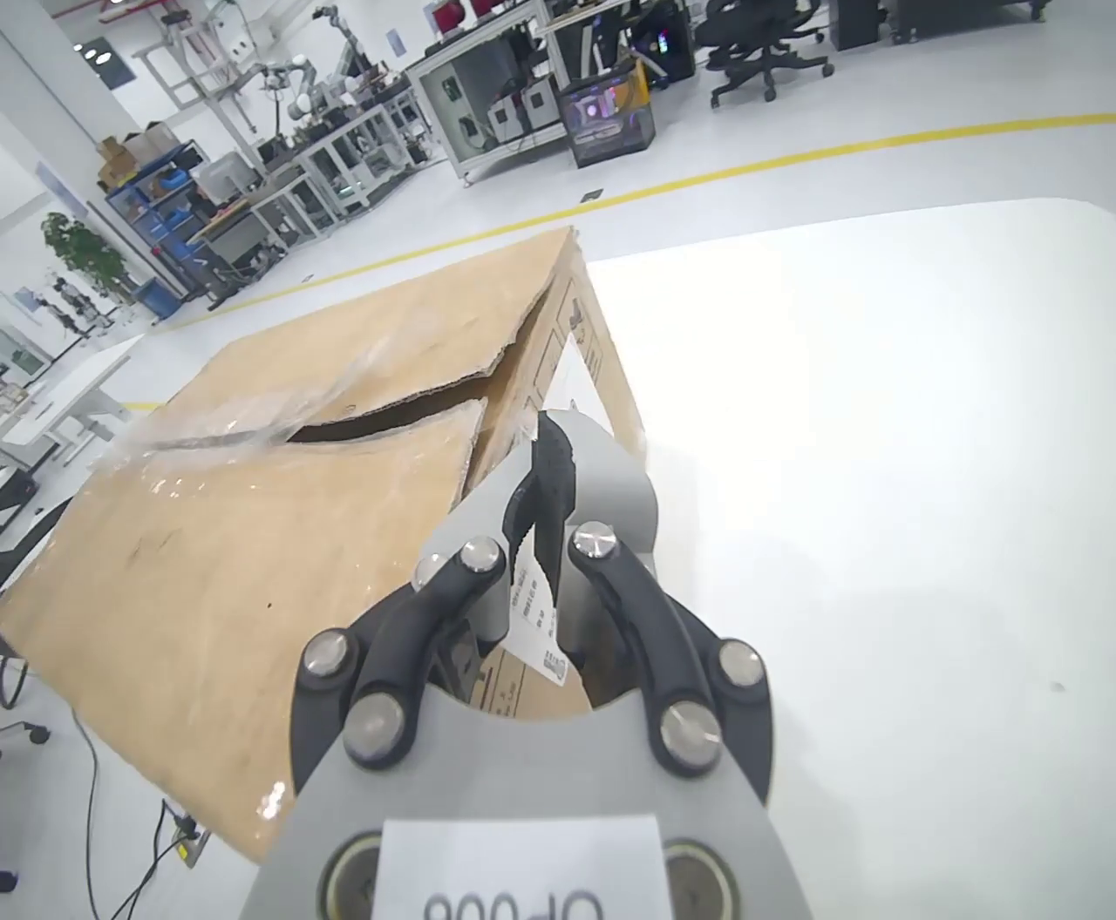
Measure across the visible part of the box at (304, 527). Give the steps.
Physical span ≈ 24.4 cm
Opposite edges: (106, 740), (574, 240)
Span in the image = √((574 - 106)² + (740 - 240)²) = 685 px
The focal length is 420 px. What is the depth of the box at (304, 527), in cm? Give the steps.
Depth = focal length · physical span / span in the image = 420 · 24.4 / 685 = 15.0 cm
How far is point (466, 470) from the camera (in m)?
0.118
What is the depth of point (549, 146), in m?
3.094
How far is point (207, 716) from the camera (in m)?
0.107
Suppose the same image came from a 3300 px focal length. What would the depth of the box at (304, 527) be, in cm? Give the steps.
Depth = focal length · physical span / span in the image = 3300 · 24.4 / 685 = 117.5 cm
